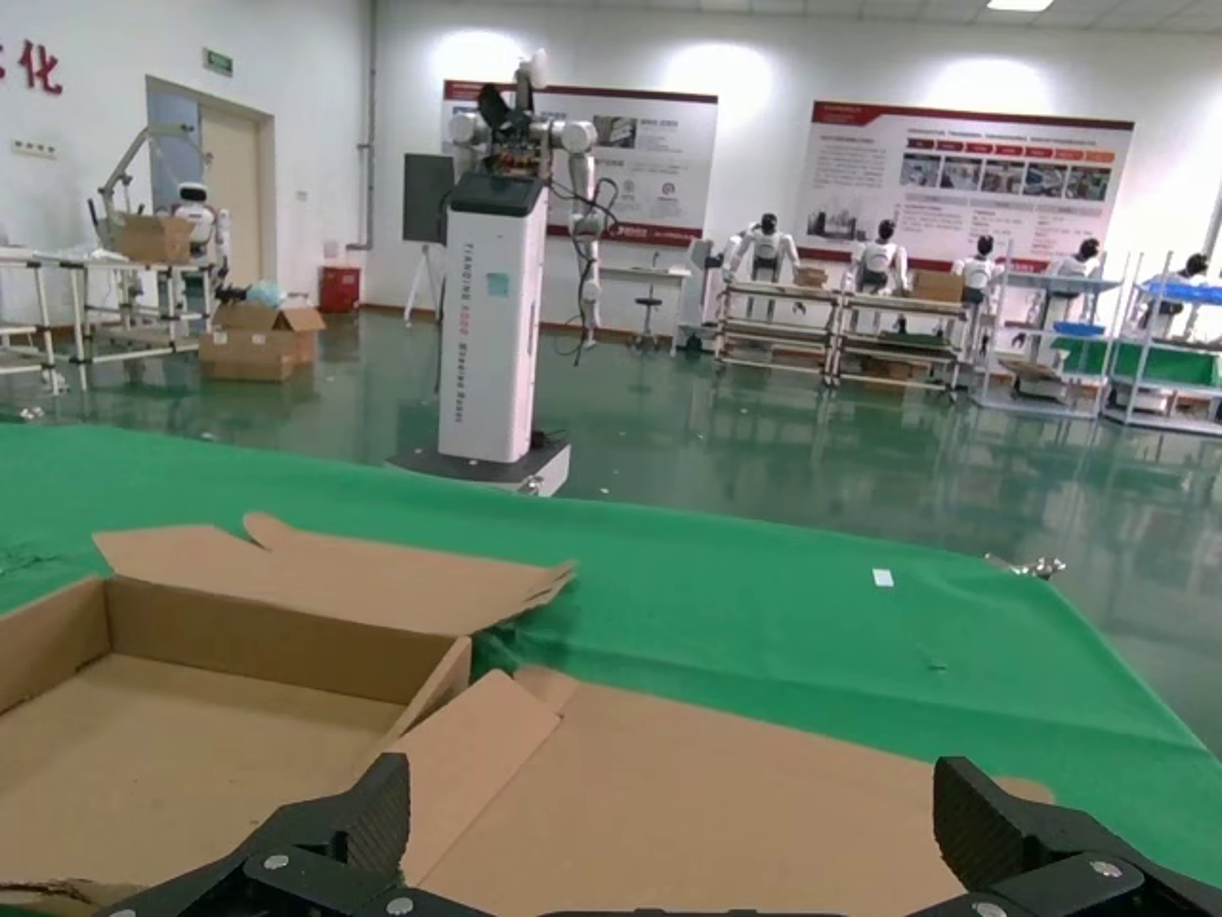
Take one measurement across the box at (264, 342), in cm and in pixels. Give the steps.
True span ≈ 70.9 cm
Endpoints: (201, 340), (316, 344)
Apparent span = √((316 − 201)² + (344 − 340)²) = 115 px
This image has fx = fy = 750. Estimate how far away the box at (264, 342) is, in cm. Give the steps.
Distance = focal length × true span ÷ apparent span = 750 × 70.9 ÷ 115 = 462.4 cm
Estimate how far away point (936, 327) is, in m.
5.89
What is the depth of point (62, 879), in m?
0.31
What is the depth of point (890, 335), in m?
5.94
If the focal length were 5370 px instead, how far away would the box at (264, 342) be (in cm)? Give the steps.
Distance = focal length × true span ÷ apparent span = 5370 × 70.9 ÷ 115 = 3310.7 cm
